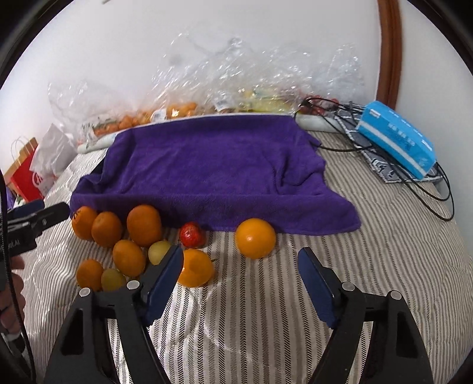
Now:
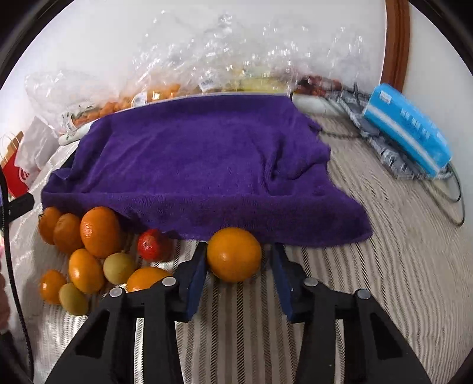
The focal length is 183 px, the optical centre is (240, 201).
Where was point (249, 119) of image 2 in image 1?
[260, 137]
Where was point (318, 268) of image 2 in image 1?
[319, 251]
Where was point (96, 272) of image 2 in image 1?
[140, 257]
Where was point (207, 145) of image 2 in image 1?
[227, 159]
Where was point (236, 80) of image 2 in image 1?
[247, 102]
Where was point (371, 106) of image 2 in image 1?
[363, 122]
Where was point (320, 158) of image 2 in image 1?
[317, 169]
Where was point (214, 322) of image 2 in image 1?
[242, 291]
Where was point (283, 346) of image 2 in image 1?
[295, 308]
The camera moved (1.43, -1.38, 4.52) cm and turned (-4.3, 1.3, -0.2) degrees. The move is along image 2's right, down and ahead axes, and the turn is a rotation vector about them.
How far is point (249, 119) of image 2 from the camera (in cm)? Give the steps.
Match in image 1: (260, 137)
Lens distortion: too large to triangulate
Estimated depth ≈ 24.0 cm
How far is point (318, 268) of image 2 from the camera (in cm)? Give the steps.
Match in image 1: (319, 251)
Lens distortion: too large to triangulate
Estimated depth ≈ 11.6 cm
